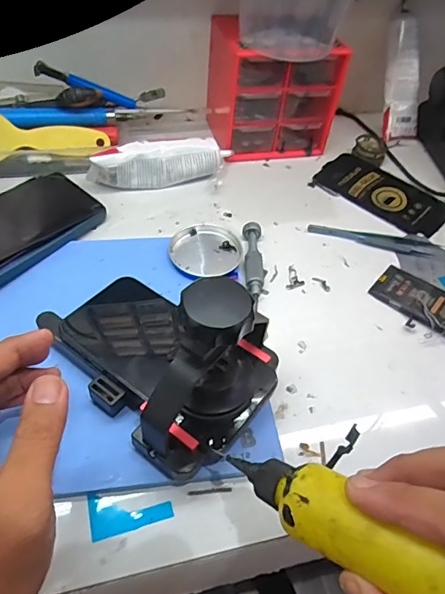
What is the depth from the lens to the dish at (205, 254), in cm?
40.7
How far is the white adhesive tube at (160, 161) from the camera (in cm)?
47.3
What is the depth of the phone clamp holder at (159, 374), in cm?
29.2
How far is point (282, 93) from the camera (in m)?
0.466
